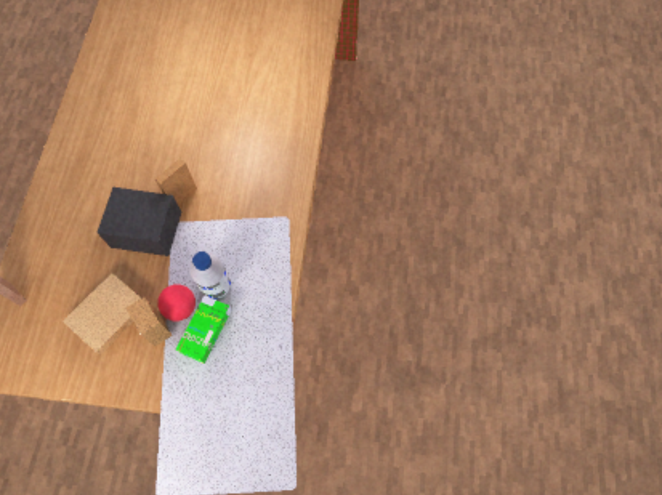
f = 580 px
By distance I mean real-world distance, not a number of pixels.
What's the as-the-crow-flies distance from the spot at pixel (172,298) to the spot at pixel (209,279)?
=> ~3.2 inches
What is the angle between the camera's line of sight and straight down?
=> ~23 degrees
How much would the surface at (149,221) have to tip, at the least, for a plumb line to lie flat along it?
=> ~90 degrees
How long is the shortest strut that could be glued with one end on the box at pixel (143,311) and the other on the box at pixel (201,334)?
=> ~1.1 inches
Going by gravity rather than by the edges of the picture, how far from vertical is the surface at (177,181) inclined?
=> ~1 degree
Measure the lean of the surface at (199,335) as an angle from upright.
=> ~90 degrees
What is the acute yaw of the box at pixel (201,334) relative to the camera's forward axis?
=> ~24 degrees
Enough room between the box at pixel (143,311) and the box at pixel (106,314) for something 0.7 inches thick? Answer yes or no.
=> no
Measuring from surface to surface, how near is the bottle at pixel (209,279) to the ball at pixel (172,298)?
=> ~0.5 inches
